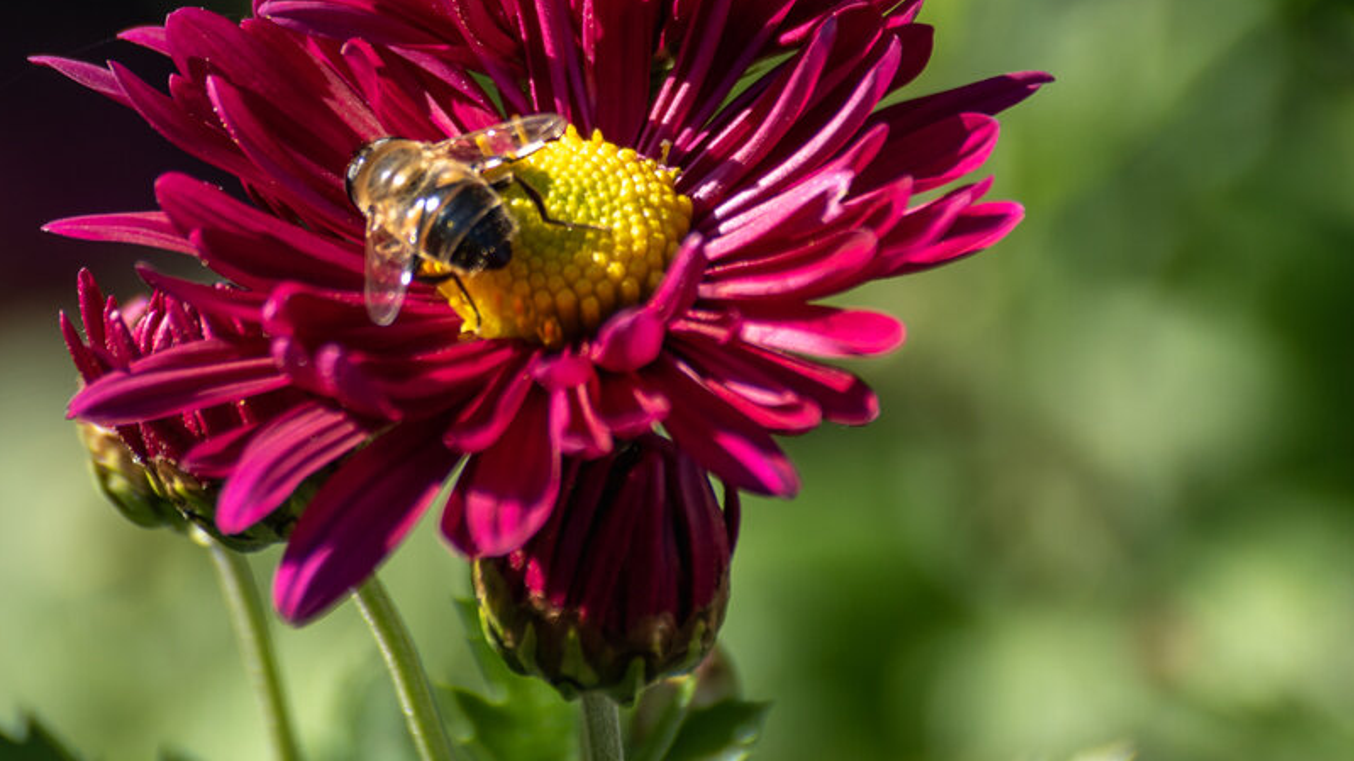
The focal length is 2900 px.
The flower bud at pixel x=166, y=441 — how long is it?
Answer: 19 millimetres.
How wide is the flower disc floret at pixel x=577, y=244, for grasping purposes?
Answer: 15 millimetres.
